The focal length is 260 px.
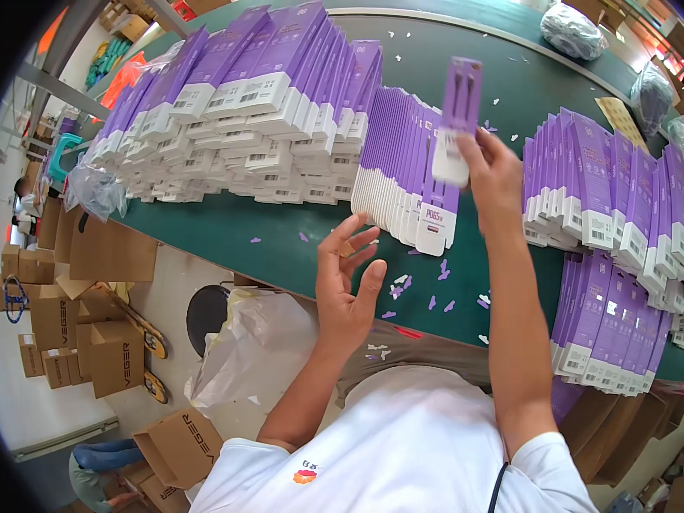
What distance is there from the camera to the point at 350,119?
317mm

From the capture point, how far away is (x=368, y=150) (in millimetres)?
364

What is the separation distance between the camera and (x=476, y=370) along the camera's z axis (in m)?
0.46

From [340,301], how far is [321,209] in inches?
7.72

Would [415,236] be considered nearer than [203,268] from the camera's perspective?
Yes

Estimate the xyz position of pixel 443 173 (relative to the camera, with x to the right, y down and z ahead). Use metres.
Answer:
(0.129, -0.109, 0.308)

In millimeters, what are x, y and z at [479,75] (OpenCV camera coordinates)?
(193, -274, 279)

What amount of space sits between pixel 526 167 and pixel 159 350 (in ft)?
6.70

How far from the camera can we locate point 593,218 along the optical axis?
20.9 cm

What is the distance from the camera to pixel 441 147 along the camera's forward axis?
0.31m

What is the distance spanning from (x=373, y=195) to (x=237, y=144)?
0.643 feet

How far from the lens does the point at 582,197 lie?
22.6cm

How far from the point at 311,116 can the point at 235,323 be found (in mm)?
397

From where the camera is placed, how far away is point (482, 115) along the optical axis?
0.40 metres

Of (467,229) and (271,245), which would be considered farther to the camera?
(271,245)

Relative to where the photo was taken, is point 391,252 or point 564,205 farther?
point 391,252

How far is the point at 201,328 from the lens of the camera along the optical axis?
83.9 centimetres

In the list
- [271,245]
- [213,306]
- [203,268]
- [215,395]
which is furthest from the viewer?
[203,268]

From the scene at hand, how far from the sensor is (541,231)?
333 mm

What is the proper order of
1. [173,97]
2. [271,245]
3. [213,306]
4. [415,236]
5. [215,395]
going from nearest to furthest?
1. [173,97]
2. [415,236]
3. [271,245]
4. [215,395]
5. [213,306]

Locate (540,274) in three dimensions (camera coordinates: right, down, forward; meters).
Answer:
(0.333, 0.027, 0.348)

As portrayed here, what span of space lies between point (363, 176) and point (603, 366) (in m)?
0.50

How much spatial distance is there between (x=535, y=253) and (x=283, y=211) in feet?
1.46
